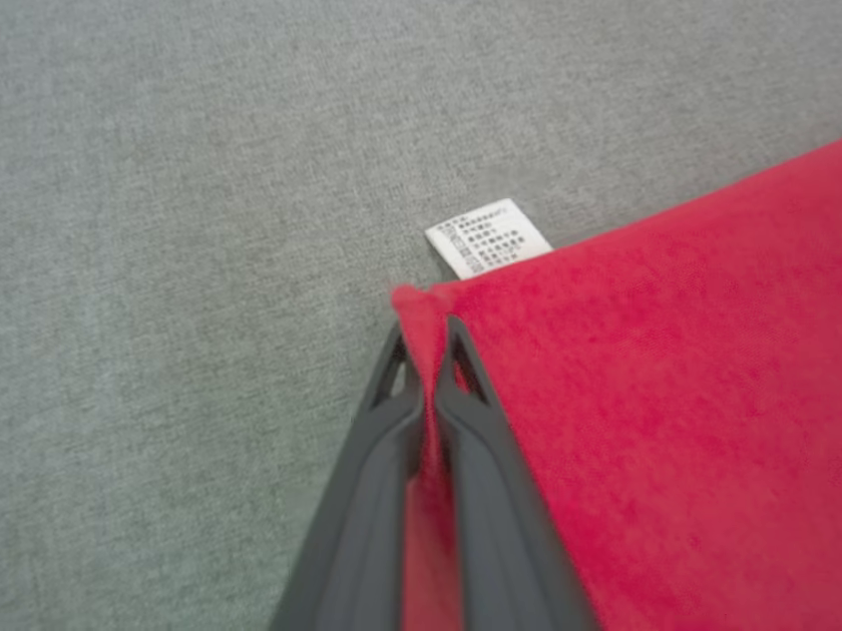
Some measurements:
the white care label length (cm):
2.7
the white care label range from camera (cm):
13.0
